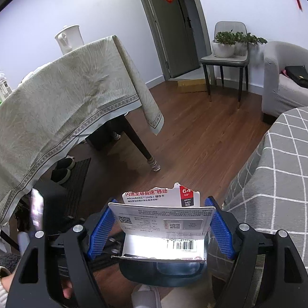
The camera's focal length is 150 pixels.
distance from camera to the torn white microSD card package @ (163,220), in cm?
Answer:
Relative to the camera, the torn white microSD card package @ (163,220) sits at a depth of 9.5 centimetres.
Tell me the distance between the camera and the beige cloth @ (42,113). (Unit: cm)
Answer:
The range from the camera to the beige cloth @ (42,113) is 32.1 centimetres.
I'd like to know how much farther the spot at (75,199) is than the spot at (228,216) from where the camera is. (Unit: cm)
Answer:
Seen from the camera, the spot at (75,199) lies further off than the spot at (228,216) by about 78.7 centimetres.
